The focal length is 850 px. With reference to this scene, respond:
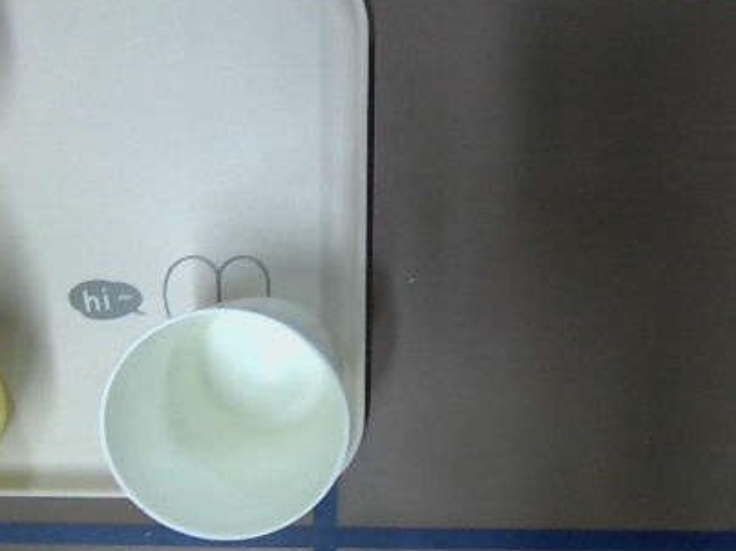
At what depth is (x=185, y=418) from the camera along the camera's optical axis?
12.91 inches

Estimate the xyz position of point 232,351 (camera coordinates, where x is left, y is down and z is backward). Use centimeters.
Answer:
(5.5, 3.1, -35.1)

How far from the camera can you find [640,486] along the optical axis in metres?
0.355

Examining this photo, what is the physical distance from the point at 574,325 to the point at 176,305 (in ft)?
0.533

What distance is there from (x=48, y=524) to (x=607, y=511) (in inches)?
9.35

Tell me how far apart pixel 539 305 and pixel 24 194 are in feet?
0.680

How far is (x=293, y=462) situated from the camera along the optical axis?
0.313 metres

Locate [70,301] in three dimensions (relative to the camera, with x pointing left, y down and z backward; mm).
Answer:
(117, 11, -350)

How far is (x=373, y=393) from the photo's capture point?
354 millimetres

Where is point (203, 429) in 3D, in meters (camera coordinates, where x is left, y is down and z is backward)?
(0.063, 0.060, -0.335)

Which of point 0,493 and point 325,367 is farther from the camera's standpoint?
point 0,493

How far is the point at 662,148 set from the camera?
33.5 cm

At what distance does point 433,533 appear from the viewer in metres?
0.361

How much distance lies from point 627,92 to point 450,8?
0.077 m

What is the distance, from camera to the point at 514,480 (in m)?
0.357

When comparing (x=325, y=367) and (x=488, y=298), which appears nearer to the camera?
(x=325, y=367)

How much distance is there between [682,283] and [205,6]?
218 mm

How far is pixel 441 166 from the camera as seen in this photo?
33.9cm

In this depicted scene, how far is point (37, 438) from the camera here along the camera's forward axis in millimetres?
358

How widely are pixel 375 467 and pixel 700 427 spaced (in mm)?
141

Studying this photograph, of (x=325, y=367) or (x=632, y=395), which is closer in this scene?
(x=325, y=367)
